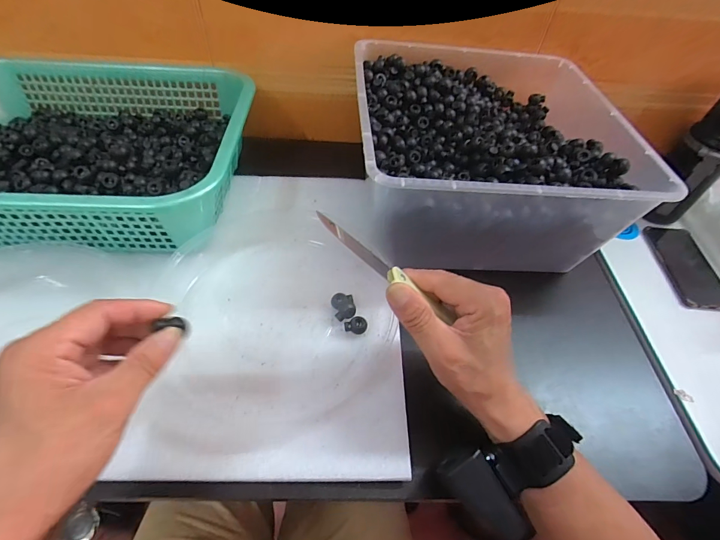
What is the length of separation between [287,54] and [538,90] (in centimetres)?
35.8

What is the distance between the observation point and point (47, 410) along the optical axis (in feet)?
0.627

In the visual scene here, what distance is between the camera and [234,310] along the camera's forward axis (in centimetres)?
38.9

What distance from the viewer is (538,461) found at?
27.0cm

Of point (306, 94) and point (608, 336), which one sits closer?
point (608, 336)

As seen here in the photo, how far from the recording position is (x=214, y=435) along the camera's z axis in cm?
31.6

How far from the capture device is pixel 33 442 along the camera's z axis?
7.32 inches

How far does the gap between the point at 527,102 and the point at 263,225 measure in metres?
0.413

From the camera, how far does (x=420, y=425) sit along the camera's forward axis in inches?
12.88

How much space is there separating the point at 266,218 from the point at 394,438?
30.1cm

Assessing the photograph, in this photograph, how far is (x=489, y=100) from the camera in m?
0.522

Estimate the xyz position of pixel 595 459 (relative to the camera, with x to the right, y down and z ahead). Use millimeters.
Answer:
(211, 170, 339)

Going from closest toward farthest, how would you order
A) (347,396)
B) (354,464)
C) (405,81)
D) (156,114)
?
(354,464)
(347,396)
(405,81)
(156,114)

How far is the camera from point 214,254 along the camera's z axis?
1.418ft

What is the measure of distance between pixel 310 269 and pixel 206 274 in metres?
0.113

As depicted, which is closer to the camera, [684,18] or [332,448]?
[332,448]

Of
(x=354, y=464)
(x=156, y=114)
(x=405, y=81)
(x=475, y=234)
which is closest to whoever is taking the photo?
(x=354, y=464)

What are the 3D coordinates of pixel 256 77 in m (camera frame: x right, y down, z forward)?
(-0.151, -0.279, 0.548)

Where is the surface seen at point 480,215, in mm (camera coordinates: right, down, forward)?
(115, -53, 362)

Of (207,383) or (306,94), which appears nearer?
(207,383)

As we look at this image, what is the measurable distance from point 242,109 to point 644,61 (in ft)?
2.197

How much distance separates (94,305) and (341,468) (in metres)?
0.214

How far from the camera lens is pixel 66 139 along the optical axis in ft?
1.502
